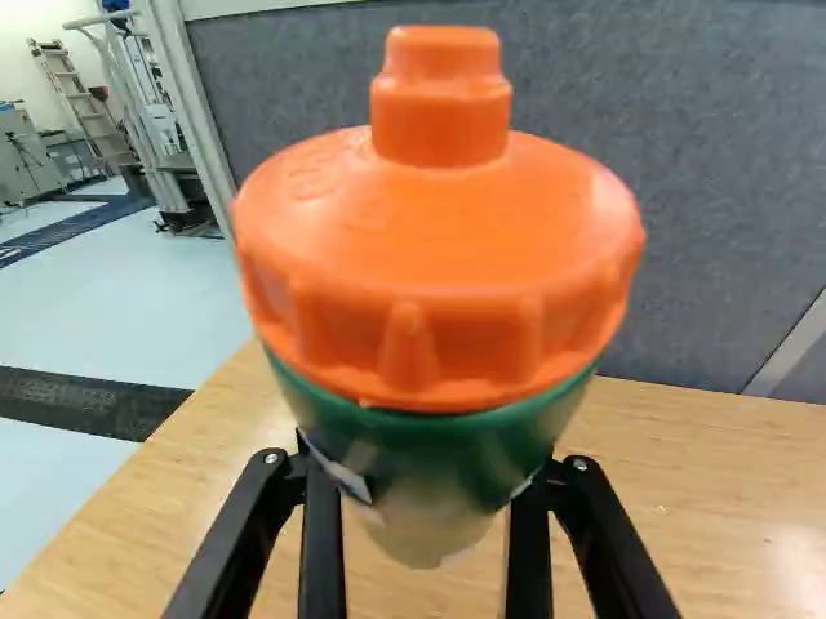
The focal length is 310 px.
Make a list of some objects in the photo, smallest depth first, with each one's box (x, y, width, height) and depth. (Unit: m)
1. gray fabric partition: [187, 0, 639, 392], 0.304 m
2. white metal frame: [63, 9, 125, 204], 2.430 m

